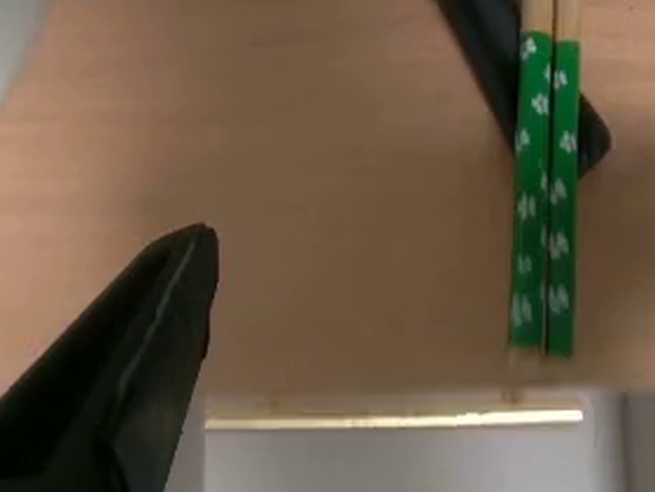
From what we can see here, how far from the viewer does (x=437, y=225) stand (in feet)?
0.604

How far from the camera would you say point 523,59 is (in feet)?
0.580

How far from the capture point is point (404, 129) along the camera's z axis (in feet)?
0.621

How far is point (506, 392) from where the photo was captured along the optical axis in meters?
0.175

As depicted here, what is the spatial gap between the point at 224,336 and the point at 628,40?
125mm

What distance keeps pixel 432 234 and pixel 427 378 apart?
0.035m

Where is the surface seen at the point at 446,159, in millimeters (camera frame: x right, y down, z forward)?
(30, -21, 186)

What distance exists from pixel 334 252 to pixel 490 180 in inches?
1.65

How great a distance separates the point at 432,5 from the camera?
0.640 feet

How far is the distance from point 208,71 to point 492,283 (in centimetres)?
8.8

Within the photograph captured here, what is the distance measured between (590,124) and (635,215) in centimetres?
2.5

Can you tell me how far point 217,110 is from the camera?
0.196 metres

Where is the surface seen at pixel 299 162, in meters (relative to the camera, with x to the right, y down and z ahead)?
(-0.006, -0.020, 0.191)

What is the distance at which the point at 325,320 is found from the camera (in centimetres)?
18.3

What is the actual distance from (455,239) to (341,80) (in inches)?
1.94

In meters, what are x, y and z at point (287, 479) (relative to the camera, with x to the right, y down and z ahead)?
(-0.027, 0.173, 0.571)

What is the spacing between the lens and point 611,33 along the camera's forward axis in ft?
0.617

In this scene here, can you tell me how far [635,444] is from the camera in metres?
0.527
